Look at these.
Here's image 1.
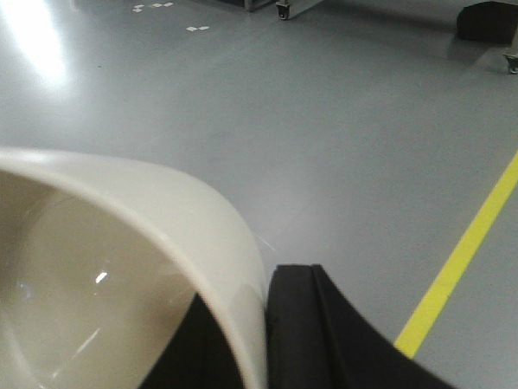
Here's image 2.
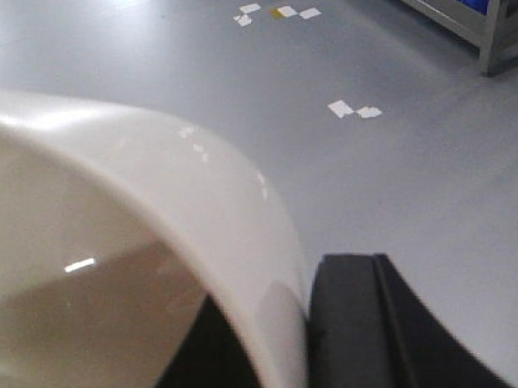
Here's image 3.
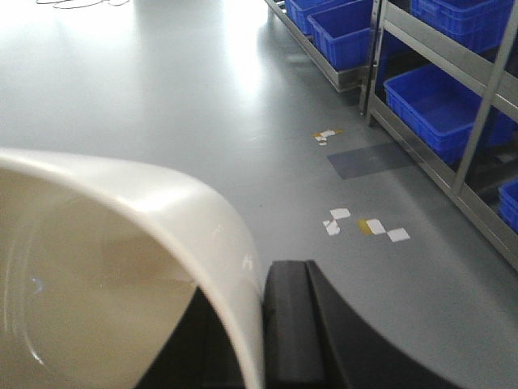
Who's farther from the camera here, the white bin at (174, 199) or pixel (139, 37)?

pixel (139, 37)

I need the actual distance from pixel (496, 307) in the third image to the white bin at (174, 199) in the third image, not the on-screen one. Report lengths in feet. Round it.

4

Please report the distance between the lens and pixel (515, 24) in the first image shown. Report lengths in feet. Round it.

7

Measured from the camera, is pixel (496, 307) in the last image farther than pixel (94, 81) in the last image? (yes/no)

no

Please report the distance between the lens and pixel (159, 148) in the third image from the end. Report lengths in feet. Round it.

6

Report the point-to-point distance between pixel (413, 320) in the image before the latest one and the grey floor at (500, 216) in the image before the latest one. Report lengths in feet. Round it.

4

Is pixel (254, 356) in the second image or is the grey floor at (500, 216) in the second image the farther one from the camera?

grey floor at (500, 216) in the second image

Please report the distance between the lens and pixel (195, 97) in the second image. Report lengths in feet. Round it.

6

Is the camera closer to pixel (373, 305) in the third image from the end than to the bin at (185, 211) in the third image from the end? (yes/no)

no

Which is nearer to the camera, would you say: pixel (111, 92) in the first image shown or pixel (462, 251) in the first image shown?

pixel (462, 251) in the first image shown

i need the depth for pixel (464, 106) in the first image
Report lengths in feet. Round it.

6

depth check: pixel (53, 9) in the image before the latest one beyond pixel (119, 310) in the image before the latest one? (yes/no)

yes

